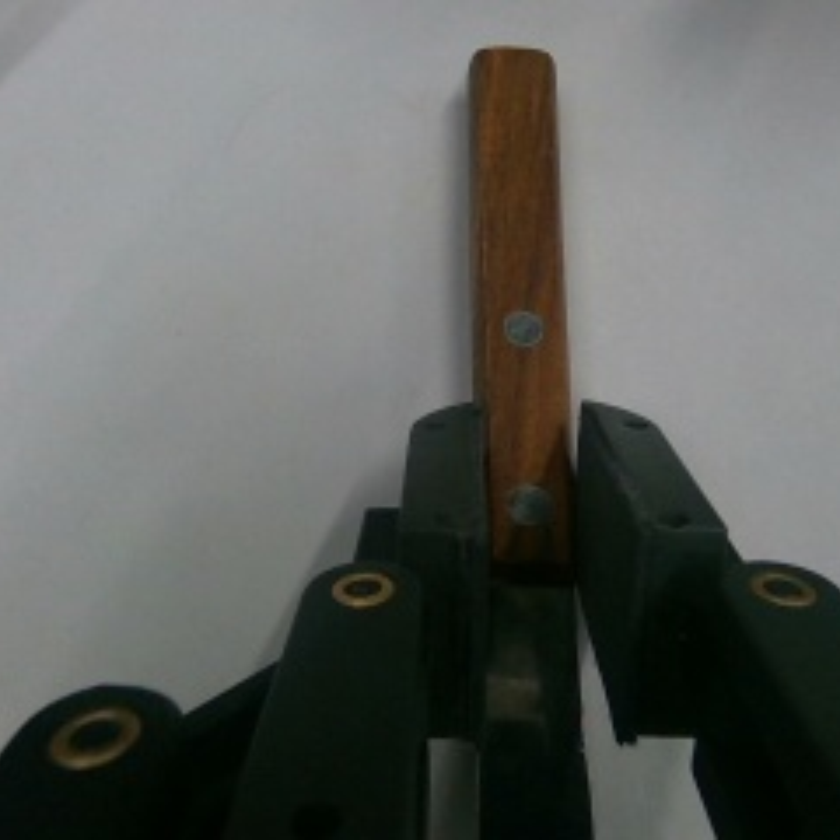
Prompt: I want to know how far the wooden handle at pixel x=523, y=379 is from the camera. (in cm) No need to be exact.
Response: 10 cm

